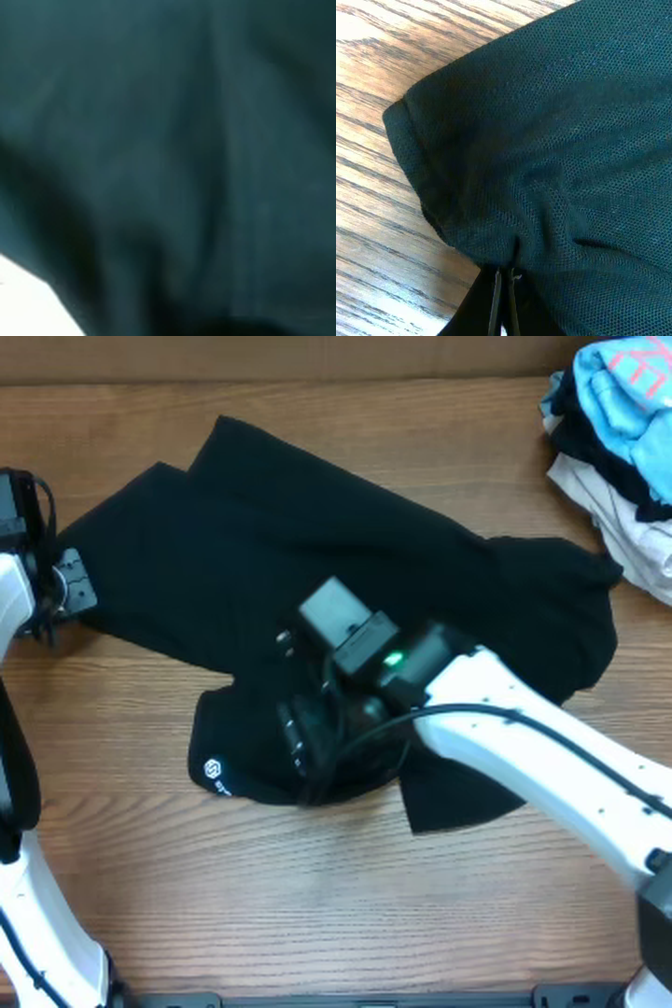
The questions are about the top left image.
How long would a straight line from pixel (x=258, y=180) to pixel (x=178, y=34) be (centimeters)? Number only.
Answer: 4.8
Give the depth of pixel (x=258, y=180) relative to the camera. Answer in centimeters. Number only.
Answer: 18.7
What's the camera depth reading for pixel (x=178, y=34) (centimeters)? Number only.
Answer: 18.6
